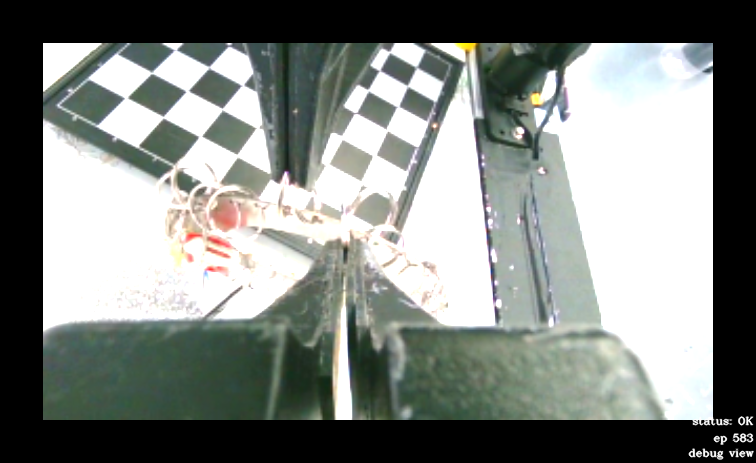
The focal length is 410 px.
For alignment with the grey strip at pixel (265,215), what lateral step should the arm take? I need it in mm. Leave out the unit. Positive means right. -36
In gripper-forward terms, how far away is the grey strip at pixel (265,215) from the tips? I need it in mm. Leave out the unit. 23
